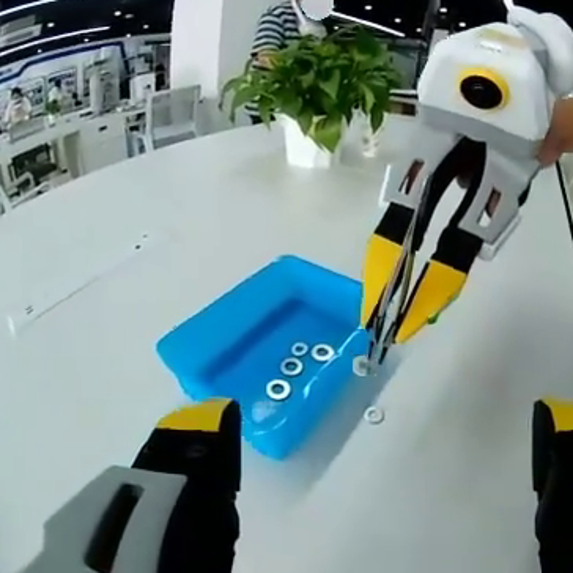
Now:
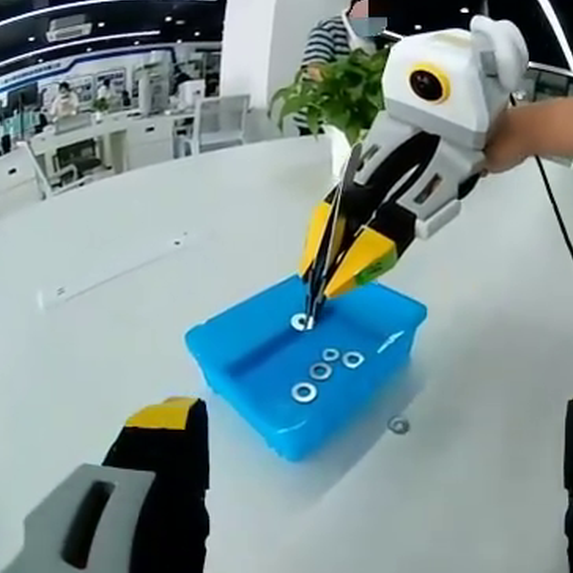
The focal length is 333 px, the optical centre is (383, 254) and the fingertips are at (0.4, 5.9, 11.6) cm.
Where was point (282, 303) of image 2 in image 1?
[248, 301]
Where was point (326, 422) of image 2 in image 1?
[304, 418]
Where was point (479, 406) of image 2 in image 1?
[452, 392]
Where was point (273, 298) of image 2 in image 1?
[238, 297]
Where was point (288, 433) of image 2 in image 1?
[270, 433]
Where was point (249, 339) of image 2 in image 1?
[219, 341]
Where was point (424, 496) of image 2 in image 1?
[407, 484]
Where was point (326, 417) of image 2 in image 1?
[304, 413]
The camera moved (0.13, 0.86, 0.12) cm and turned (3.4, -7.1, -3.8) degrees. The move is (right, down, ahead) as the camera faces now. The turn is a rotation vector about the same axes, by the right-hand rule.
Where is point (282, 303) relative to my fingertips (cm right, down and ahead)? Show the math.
Same point in image 1: (248, 301)
Lens distortion: small
With the camera's turn undone = (248, 301) rotated by (-3.4, 7.1, 3.8) degrees = (290, 312)
Parallax in y = 312 − 303 = 9 px, too small to triangulate
Depth ≈ 29.1 cm
Right of the camera ≈ -9.2 cm
Down from the camera ≈ 4.4 cm
From the fingertips = (right, down, depth) − fingertips = (-9.2, 4.4, 29.1) − (0.4, 5.9, 11.6) = (-9.6, -1.5, 17.5) cm
Between the fingers? no
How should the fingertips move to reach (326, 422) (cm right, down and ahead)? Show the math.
Same point in image 1: (304, 418)
Lens distortion: large, but it mostly cancels out here
With the camera's turn undone = (304, 418) rotated by (-3.4, 7.1, 3.8) degrees = (333, 435)
Parallax in y = 435 − 422 = 13 px
Pixels from centre = 435 − 254 = 181 px
Depth = (focal length × move down − pixels from centre × move ahead) ÷ parallax = (333 × 0.86 − 181 × 0.12) ÷ 13 = (286.38 − 21.72) ÷ 13 = 264.66 ÷ 13 = 20.4 cm
Right of the camera ≈ -3.9 cm
Down from the camera ≈ 11.5 cm
From the fingertips = (right, down, depth) − fingertips = (-3.9, 11.5, 20.4) − (0.4, 5.9, 11.6) = (-4.3, 5.6, 8.8) cm
Between the fingers? no
